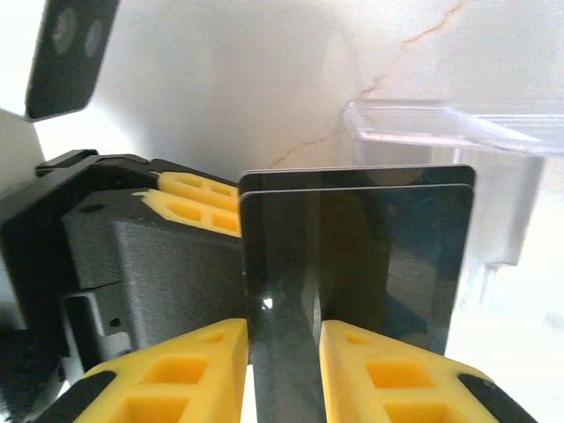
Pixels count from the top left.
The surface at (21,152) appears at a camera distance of 10.2 centimetres.
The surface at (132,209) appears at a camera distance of 8.7 centimetres.
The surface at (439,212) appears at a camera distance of 7.9 centimetres.
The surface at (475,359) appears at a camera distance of 13.2 centimetres.
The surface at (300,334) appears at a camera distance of 8.9 centimetres.
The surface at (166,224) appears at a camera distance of 8.5 centimetres.
